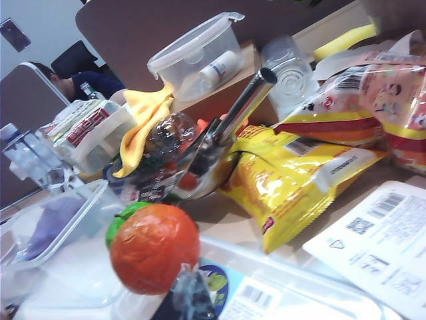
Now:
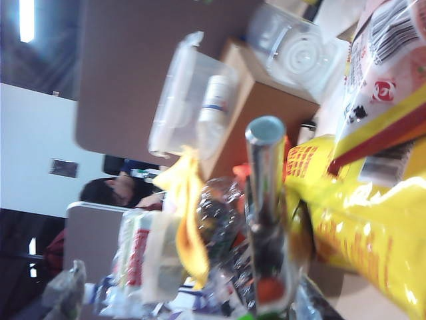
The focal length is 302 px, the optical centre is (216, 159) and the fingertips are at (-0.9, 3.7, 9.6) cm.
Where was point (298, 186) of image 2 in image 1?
[243, 142]
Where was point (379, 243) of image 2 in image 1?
[273, 176]
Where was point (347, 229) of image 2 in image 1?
[260, 166]
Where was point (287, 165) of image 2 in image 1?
[242, 132]
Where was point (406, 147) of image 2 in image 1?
[316, 143]
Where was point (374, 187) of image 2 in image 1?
[289, 153]
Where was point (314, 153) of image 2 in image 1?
[264, 130]
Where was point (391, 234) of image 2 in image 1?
[283, 174]
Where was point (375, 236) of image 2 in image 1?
[273, 172]
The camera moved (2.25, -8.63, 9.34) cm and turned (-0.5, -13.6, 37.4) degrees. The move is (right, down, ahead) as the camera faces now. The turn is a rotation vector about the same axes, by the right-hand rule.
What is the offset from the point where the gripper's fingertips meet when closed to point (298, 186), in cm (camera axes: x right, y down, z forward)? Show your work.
In image 1: (243, 142)
Lens distortion: small
Corrected for the turn = (243, 142) rotated by (0.5, 13.6, -37.4) degrees = (295, 102)
Parallax in y = 102 - 186 = -84 px
Pixels from centre = 102 - 159 = -57 px
Depth = (focal length × move down - pixels from centre × move ahead) / parallax = (302 × (-8.63) - (-57) × 9.34) / (-84) = (-2606.26 - (-532.38)) / (-84) = -2073.88 / (-84) = 24.7 cm
Right of the camera = (x - centre x) × depth / focal length = (298 - 216) × 24.7 / 302 = 6.7 cm
Down from the camera = (y - centre y) × depth / focal length = (186 - 159) × 24.7 / 302 = 2.2 cm
From the fingertips = (right, down, depth) - fingertips = (6.7, 2.2, 24.7) - (-0.9, 3.7, 9.6) = (7.6, -1.5, 15.1) cm
Between the fingers? no
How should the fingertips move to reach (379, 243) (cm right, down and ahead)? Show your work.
In image 1: (273, 176)
Lens distortion: small
Corrected for the turn = (273, 176) rotated by (0.5, 13.6, -37.4) degrees = (345, 110)
Parallax in y = 110 - 243 = -133 px
Pixels from centre = 110 - 159 = -49 px
Depth = (focal length × move down - pixels from centre × move ahead) / parallax = (302 × (-8.63) - (-49) × 9.34) / (-133) = (-2606.26 - (-457.66)) / (-133) = -2148.6 / (-133) = 16.2 cm
Right of the camera = (x - centre x) × depth / focal length = (379 - 216) × 16.2 / 302 = 8.7 cm
Down from the camera = (y - centre y) × depth / focal length = (243 - 159) × 16.2 / 302 = 4.5 cm
From the fingertips = (right, down, depth) - fingertips = (8.7, 4.5, 16.2) - (-0.9, 3.7, 9.6) = (9.6, 0.8, 6.6) cm
Between the fingers? no
